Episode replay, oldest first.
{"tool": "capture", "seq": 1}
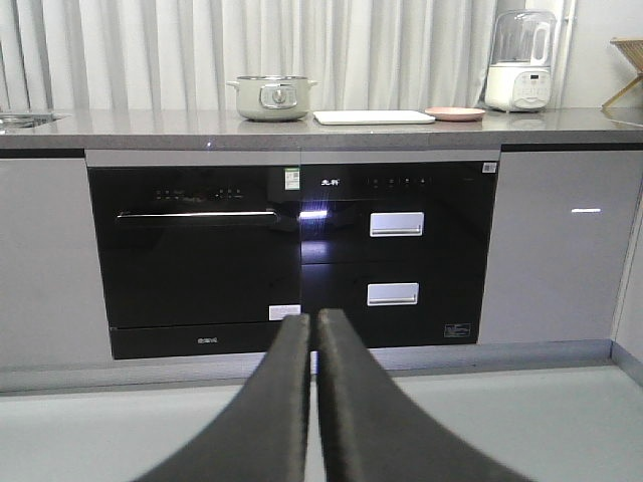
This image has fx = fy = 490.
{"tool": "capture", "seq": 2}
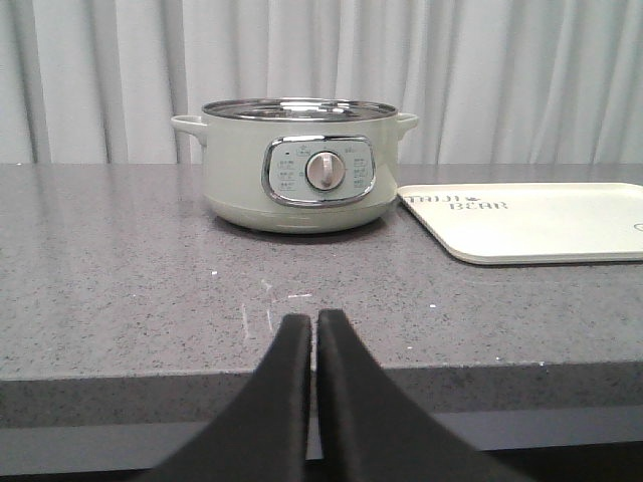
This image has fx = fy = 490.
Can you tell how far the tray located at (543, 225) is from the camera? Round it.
61 centimeters.

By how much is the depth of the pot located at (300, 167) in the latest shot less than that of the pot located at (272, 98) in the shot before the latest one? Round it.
106 centimeters.

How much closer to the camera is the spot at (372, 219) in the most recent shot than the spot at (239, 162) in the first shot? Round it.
84 centimeters.

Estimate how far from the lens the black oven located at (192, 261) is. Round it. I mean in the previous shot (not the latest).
150 centimeters.

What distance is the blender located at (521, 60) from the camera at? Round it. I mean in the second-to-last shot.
191 centimeters.

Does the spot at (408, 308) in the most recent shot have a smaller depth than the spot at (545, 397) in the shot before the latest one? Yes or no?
Yes.

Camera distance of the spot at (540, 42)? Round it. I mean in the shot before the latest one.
185 centimeters.

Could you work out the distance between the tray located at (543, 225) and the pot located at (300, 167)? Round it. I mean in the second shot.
31 centimeters.

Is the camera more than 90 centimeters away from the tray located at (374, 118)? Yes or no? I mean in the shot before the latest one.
Yes.

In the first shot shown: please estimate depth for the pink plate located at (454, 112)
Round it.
169 centimeters.

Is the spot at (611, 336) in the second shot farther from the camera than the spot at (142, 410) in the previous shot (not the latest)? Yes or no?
No.

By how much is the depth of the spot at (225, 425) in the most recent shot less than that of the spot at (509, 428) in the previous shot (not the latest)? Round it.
139 centimeters.

